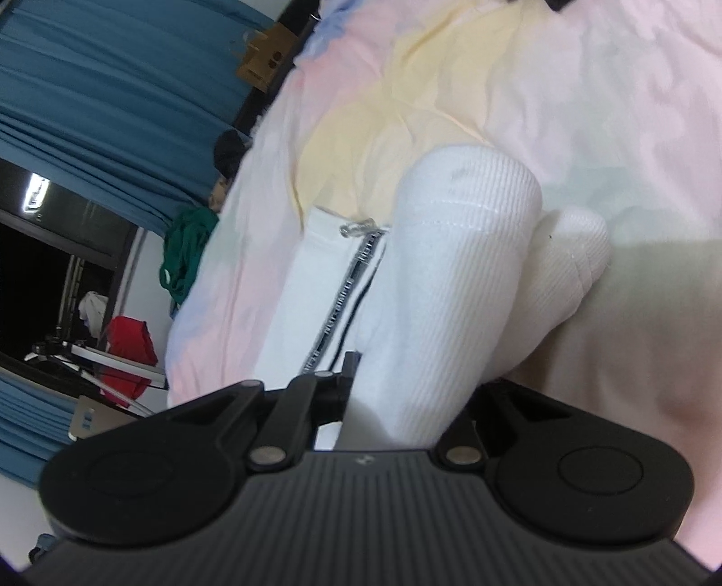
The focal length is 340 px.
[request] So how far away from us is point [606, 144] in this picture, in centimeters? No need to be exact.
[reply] Roughly 13 centimeters
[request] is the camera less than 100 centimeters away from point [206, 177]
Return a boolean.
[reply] False
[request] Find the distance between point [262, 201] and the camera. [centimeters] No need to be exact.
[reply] Roughly 49 centimeters
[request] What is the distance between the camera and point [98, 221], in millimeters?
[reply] Roughly 1456 millimeters
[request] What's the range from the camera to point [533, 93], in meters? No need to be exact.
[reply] Roughly 0.18 meters
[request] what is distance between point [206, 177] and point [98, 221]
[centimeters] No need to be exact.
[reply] Roughly 74 centimeters
